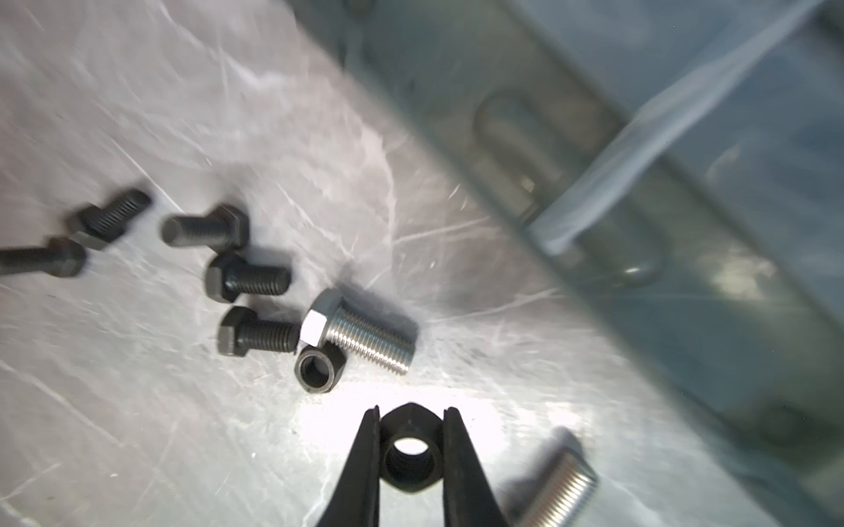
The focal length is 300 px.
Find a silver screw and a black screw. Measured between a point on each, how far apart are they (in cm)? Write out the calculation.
Silver screw: at (332, 324), depth ≈ 13.0 cm
Black screw: at (221, 229), depth ≈ 14.2 cm
Gap in the image plane ≈ 6.9 cm
Depth gap = 14.2 − 13.0 = 1.2 cm
Straight-line distance = √(gap in the image plane² + depth gap²) = √(6.9² + 1.2²) = 7.0 cm
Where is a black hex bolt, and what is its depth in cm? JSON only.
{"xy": [244, 333], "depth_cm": 14.2}
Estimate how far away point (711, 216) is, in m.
0.113
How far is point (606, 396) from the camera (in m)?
0.128
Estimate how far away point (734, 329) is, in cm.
11.5
